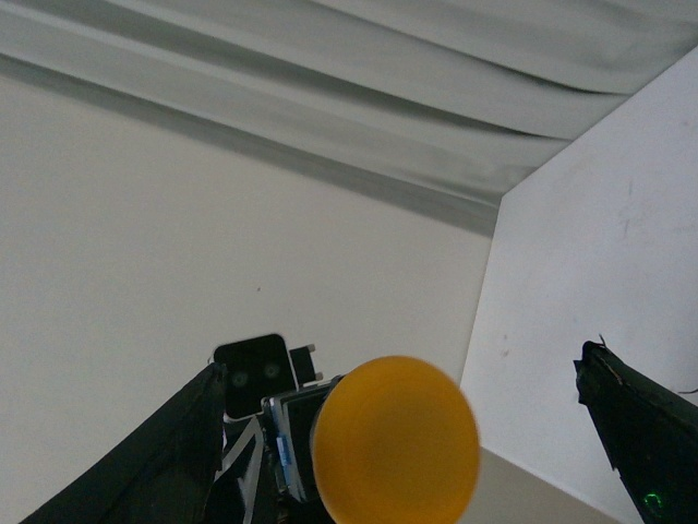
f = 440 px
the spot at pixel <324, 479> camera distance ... 3.3 inches
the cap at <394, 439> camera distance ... 3.3 inches
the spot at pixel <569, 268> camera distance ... 22.9 inches
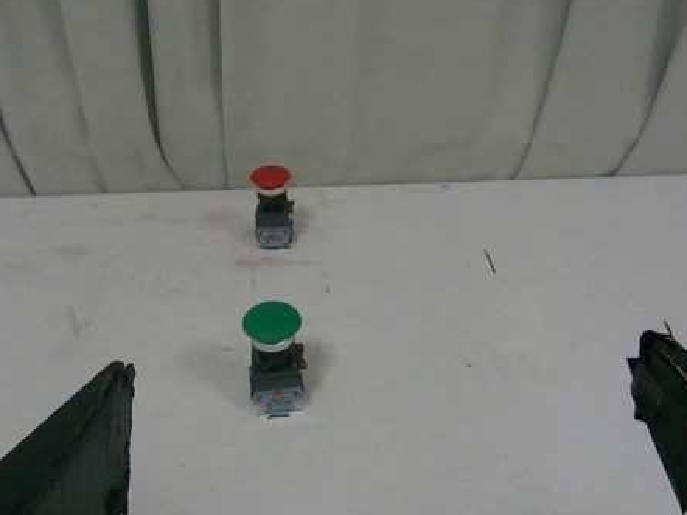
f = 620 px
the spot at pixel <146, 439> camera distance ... 16.4 inches
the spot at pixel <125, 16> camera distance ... 22.0 inches
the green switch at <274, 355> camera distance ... 16.0 inches
